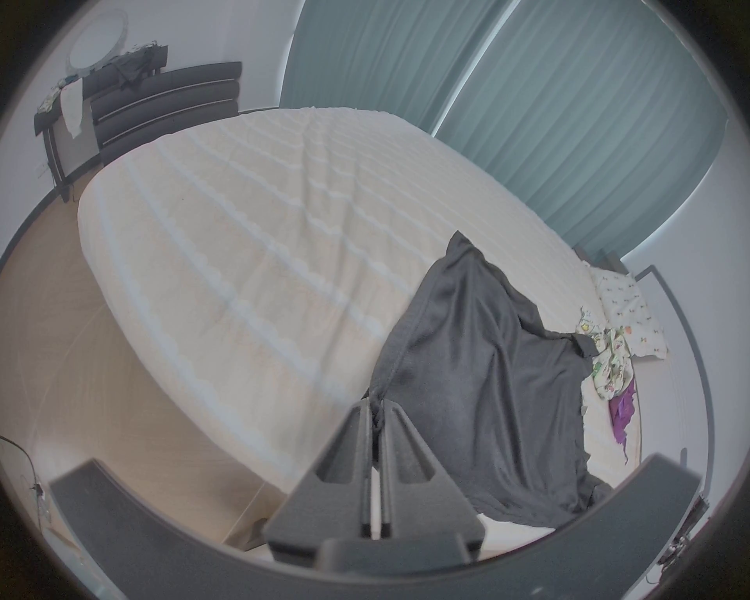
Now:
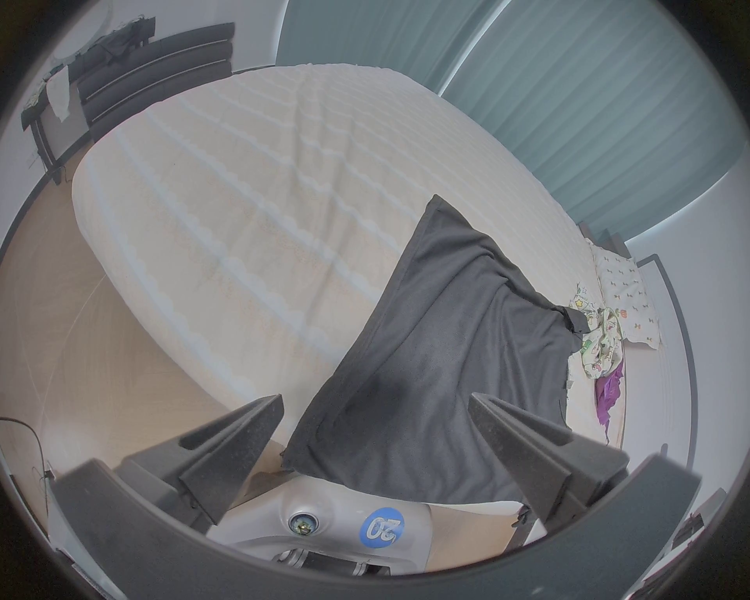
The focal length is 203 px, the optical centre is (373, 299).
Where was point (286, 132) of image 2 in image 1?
[294, 174]
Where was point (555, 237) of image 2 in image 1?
[554, 264]
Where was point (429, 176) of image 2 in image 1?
[432, 216]
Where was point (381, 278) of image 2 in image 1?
[394, 321]
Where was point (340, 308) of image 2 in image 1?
[355, 354]
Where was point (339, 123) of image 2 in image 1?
[344, 165]
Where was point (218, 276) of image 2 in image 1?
[227, 320]
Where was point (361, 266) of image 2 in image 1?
[374, 309]
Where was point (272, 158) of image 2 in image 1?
[281, 200]
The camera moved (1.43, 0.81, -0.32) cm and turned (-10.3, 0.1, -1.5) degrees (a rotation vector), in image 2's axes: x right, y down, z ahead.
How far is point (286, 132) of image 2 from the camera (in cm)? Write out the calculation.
Same point in image 1: (294, 174)
Lens distortion: too large to triangulate
Depth by eye: about 26.2 cm
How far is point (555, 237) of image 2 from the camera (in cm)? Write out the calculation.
Same point in image 1: (554, 264)
Lens distortion: too large to triangulate
Depth by eye: about 57.8 cm
